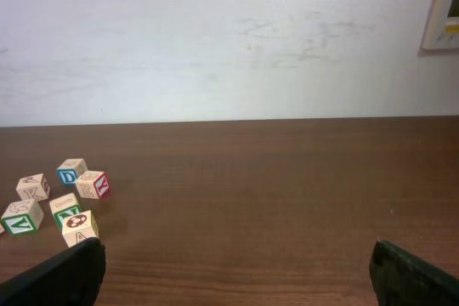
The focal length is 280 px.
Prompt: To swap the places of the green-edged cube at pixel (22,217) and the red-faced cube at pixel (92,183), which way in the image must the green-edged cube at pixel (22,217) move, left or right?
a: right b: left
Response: a

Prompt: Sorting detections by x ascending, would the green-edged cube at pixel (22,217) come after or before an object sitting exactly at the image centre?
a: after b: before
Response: b

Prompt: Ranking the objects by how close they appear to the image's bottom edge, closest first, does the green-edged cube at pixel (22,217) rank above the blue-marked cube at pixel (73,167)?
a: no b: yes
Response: b

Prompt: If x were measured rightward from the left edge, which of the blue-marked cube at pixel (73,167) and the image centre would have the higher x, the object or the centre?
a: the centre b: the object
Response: a

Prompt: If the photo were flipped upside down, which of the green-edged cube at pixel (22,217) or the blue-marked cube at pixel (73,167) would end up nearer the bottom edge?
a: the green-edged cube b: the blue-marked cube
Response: b

